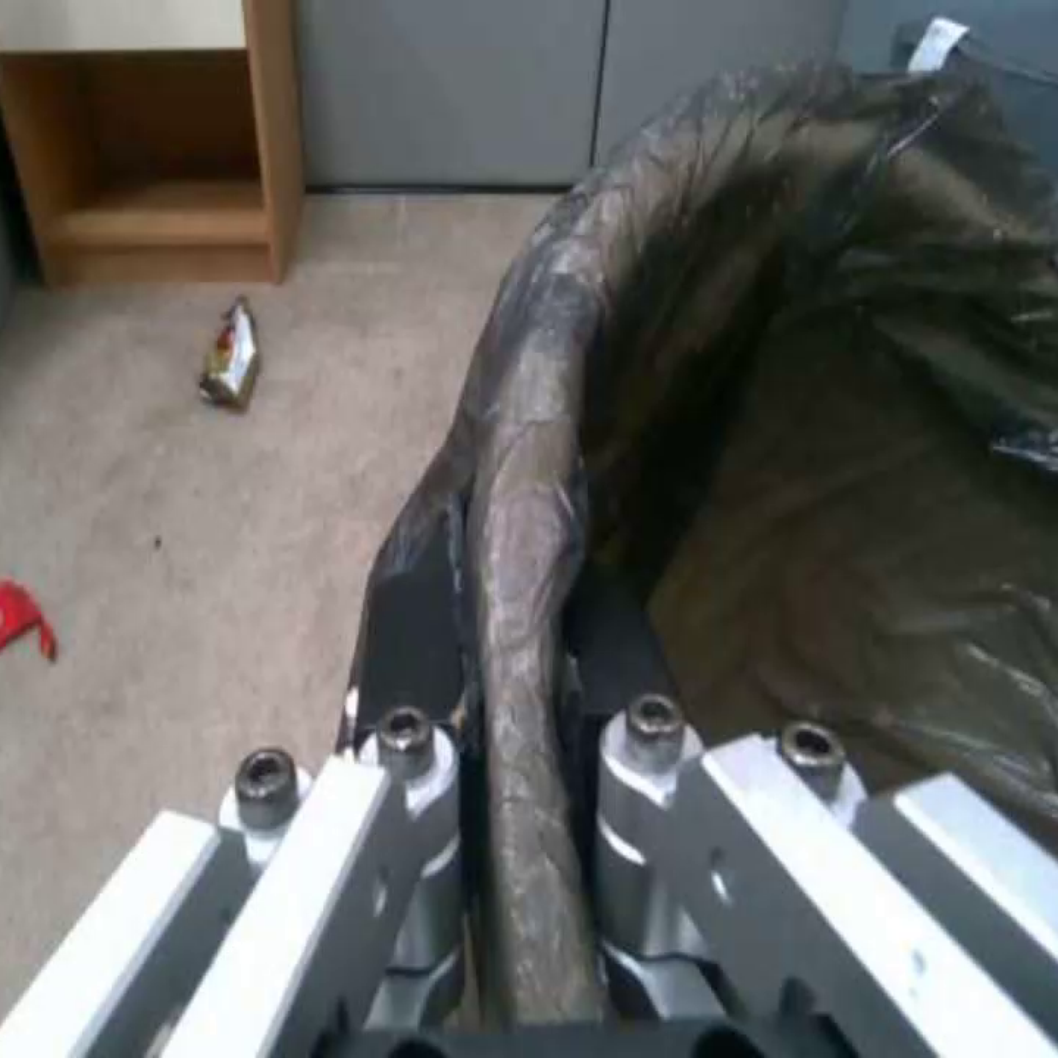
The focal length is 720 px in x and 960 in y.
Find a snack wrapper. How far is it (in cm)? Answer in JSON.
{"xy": [231, 357], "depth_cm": 103.6}
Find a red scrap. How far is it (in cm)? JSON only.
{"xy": [13, 617], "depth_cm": 74.6}
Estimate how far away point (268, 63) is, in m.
1.111
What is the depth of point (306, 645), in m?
0.743
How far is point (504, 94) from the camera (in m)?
1.405
